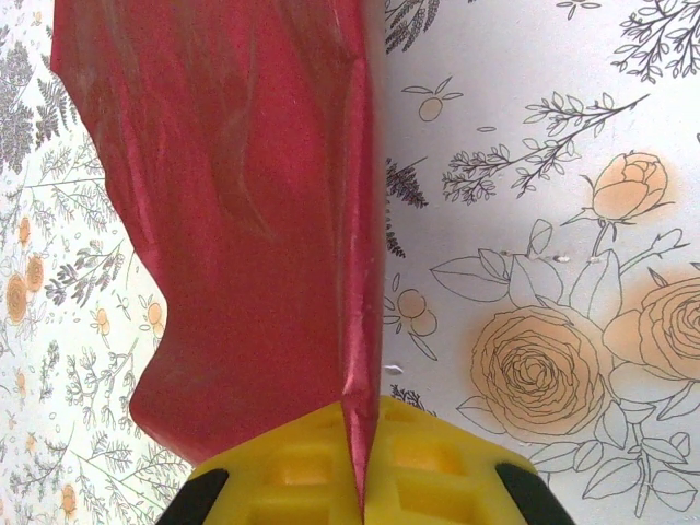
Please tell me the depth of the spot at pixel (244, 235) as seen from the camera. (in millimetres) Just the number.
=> 190
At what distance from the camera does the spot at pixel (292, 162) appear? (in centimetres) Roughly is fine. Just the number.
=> 17
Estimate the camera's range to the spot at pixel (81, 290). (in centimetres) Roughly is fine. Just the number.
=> 28
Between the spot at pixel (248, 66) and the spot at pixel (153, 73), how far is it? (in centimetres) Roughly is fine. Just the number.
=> 8
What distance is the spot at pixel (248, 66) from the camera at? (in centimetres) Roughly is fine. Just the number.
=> 19
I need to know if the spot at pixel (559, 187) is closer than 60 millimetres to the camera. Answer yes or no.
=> no
